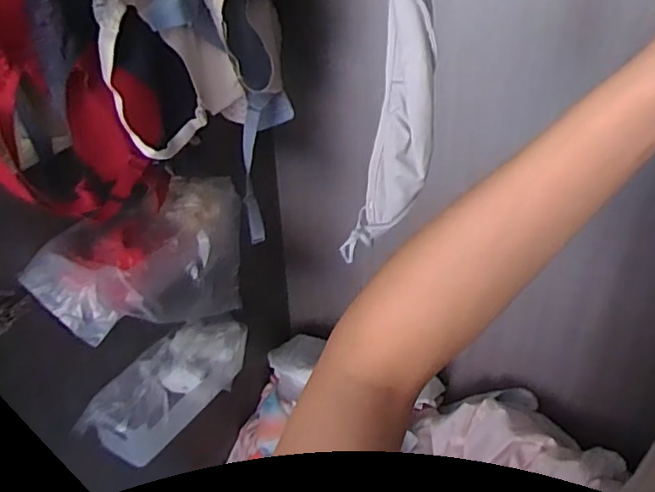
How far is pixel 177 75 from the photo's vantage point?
0.636 metres

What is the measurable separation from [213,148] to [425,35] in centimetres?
45.0

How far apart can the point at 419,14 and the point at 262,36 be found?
1.272 feet

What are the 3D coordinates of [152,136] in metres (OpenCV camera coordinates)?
(-0.192, -0.121, 0.628)

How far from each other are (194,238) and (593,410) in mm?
715

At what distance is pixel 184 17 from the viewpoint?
2.041 ft

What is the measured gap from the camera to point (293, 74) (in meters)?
0.913

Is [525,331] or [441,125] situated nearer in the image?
[441,125]

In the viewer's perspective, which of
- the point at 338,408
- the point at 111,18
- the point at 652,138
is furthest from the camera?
the point at 111,18

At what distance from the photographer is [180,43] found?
62.9 cm

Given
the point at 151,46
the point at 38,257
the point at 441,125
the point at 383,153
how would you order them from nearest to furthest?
the point at 383,153 < the point at 151,46 < the point at 38,257 < the point at 441,125

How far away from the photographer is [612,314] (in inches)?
34.60

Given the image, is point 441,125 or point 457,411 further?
point 457,411

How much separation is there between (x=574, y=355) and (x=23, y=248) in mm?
826

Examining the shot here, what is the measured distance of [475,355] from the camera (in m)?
1.071

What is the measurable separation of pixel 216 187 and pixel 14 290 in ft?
0.888

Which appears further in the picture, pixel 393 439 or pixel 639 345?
pixel 639 345

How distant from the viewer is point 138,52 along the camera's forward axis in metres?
0.583

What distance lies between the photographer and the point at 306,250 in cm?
118.3

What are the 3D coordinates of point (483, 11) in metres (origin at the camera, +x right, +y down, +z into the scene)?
(0.202, -0.304, 0.739)

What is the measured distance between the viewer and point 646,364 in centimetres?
87.8

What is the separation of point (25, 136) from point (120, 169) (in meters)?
0.111

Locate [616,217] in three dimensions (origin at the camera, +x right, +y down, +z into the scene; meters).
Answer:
(0.412, -0.040, 0.812)
